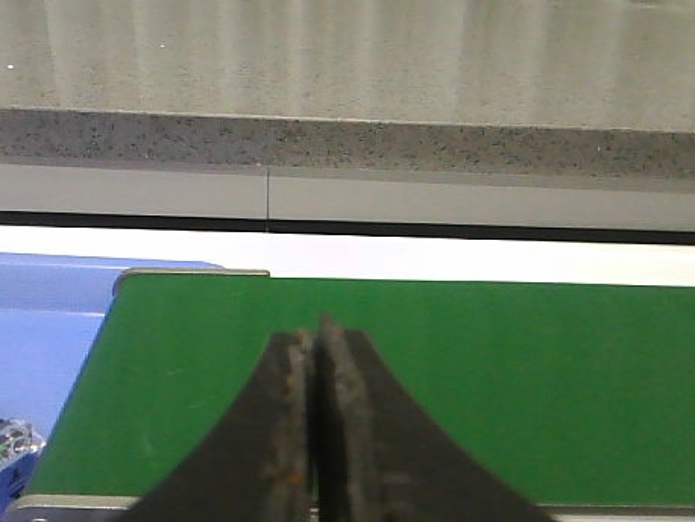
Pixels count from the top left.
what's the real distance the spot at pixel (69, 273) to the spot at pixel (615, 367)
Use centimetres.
I get 31.5 cm.
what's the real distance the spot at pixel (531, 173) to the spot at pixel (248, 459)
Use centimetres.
I get 51.7 cm.
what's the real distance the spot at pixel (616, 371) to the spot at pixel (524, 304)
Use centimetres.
I get 5.8 cm.
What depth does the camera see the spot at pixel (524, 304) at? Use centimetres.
Its depth is about 37.7 cm.
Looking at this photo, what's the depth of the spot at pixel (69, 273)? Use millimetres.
It's about 457 mm away.
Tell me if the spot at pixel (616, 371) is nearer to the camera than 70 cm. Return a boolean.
true
